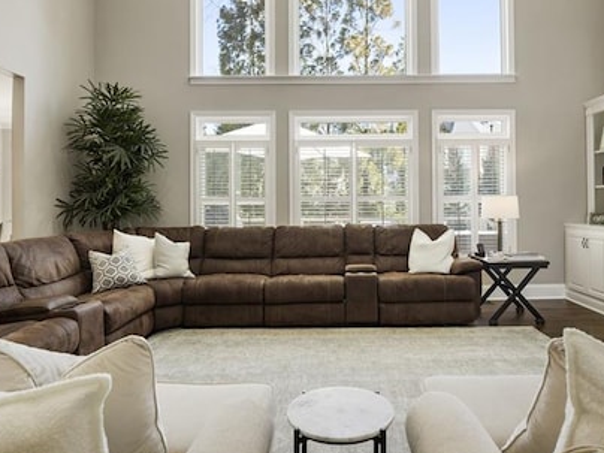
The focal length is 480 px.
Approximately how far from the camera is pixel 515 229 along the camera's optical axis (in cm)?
588

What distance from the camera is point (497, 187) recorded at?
5.91m

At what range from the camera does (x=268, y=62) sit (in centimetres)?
606

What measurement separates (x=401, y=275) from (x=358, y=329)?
2.30 ft

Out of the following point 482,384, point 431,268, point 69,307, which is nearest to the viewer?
point 482,384

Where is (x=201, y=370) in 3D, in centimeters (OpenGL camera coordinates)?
(-73, -105, -367)

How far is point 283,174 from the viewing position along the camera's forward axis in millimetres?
6088

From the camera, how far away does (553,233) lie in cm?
583

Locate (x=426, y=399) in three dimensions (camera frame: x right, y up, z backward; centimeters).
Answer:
(40, -54, -153)

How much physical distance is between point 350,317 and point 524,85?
144 inches

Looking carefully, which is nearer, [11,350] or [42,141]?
[11,350]

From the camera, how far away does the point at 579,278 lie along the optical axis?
547cm

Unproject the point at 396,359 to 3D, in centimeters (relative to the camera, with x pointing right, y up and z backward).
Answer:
(74, -102, -374)

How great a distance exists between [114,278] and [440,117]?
13.6 feet

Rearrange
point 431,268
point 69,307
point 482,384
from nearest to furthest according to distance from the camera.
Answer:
point 482,384 → point 69,307 → point 431,268

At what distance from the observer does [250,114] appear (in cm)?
609

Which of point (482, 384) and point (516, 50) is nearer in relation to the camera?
point (482, 384)

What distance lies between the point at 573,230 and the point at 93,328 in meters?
5.19

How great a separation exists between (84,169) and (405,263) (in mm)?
3878

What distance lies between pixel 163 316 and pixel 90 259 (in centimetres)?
87

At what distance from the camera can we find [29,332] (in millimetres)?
3041

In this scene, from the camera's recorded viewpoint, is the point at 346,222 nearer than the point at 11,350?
No

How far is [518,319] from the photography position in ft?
16.0
